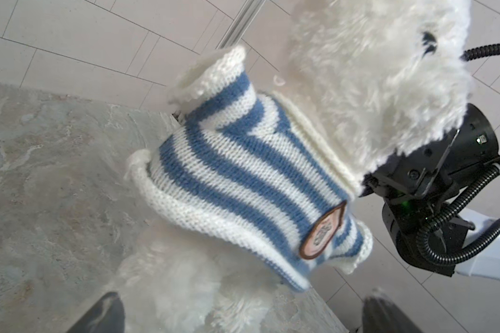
- how much to nudge the hand left or right for the fluffy white plush teddy bear
- 0.2 inches to the right.
- In the approach direction, what's the distance between the fingertips and the fluffy white plush teddy bear?
- Roughly 2.5 inches.
